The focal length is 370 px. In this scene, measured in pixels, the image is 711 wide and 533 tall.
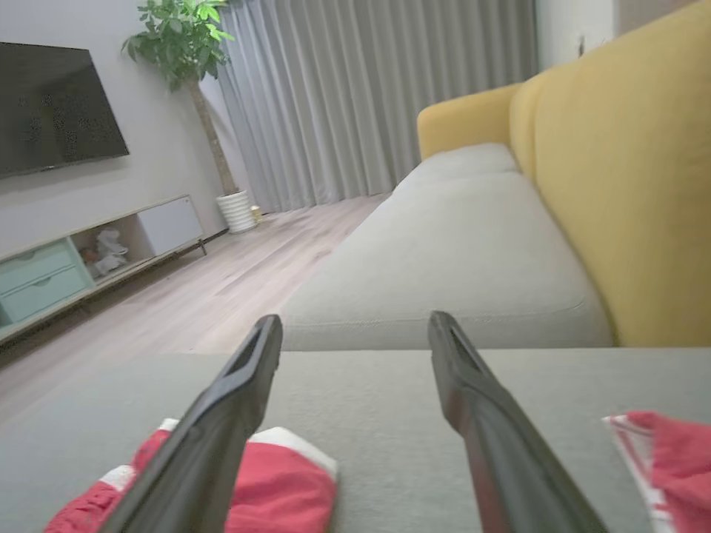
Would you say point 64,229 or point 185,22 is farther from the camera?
point 185,22

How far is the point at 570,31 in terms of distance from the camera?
197.9cm

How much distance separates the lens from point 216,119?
3.789 m

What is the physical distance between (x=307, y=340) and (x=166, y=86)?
344.0 centimetres

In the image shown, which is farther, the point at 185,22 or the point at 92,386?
the point at 185,22

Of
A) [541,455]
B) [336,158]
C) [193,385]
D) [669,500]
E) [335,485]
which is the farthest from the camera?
[336,158]

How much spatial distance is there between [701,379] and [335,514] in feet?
1.019

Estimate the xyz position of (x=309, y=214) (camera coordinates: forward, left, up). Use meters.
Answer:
(3.617, 0.446, 0.506)

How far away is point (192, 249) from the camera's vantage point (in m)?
3.256

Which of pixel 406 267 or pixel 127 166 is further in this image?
pixel 127 166

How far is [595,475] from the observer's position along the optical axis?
217 millimetres

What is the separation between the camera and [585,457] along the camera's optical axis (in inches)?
9.08

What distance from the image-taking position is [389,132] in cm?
362.2

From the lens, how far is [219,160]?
350.6 centimetres

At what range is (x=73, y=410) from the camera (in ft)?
1.493

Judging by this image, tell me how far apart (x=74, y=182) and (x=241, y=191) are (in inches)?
65.67

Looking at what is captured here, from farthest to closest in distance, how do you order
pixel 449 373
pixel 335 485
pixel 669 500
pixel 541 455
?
pixel 335 485, pixel 669 500, pixel 449 373, pixel 541 455

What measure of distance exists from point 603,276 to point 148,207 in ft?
8.765

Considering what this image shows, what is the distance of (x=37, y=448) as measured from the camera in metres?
0.389

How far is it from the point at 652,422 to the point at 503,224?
0.646m

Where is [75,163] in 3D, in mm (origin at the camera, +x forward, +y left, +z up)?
(2311, 1784, 659)

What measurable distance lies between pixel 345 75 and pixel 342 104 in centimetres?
24.6

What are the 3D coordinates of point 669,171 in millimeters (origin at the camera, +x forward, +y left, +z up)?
(380, -325, 99)
